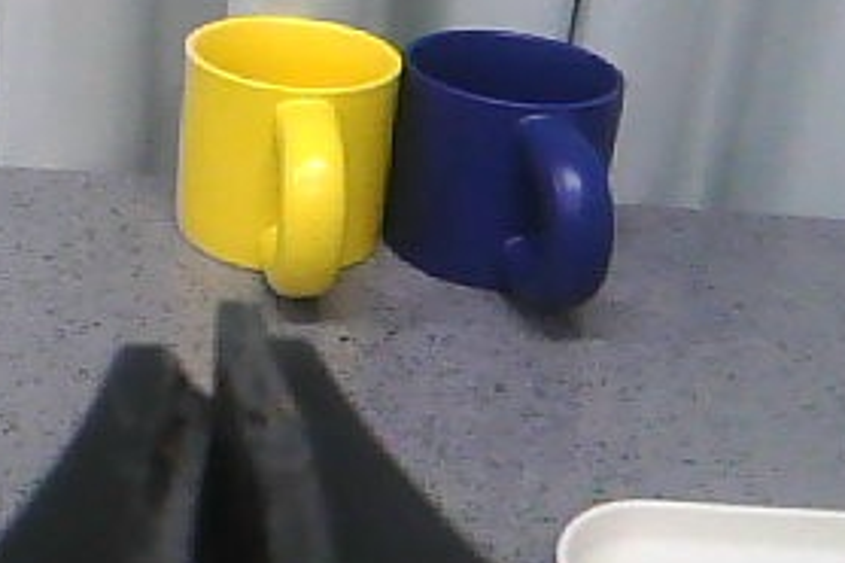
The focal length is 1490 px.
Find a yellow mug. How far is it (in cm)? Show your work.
Pixel: (287, 92)
Opposite edges: (179, 146), (388, 167)
Size in pixels = sqrt((388 - 179)^2 + (167 - 146)^2) = 210 px
Actual size ≈ 8.6 cm
Depth = focal length * actual size / size in pixels = 1490 * 8.6 / 210 = 61.0 cm
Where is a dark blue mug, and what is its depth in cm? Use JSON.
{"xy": [503, 129], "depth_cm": 57.2}
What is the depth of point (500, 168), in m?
0.58
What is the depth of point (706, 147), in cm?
69.0
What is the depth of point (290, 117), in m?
0.57
